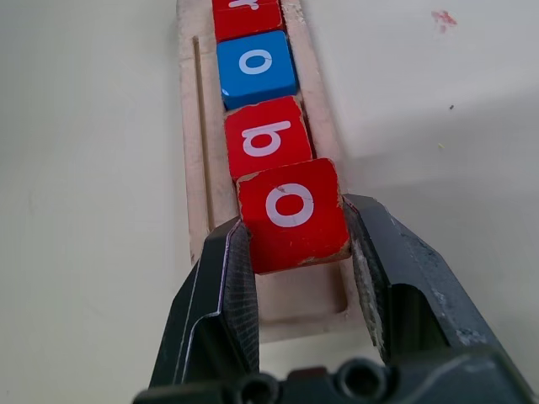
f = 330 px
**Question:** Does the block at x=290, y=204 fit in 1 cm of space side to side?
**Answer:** no

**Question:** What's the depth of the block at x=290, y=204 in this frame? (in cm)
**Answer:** Somewhere near 9.6 cm.

